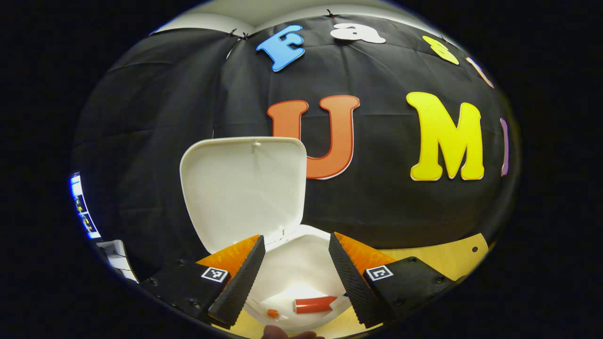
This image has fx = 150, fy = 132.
For the open garbage bin at (301, 249) versus the lid at (245, 193), the deeper object is the open garbage bin.
Seen from the camera, point (344, 137) lies at a depth of 41.3 centimetres.
The image puts point (401, 138) at a depth of 34.1 centimetres.
The image puts point (239, 101) at a depth of 49.6 centimetres.
The distance between the lens and point (390, 185) is 37.2 centimetres.
The image puts point (347, 190) at a depth of 42.4 centimetres.
The image puts point (324, 202) at a depth of 45.0 centimetres.
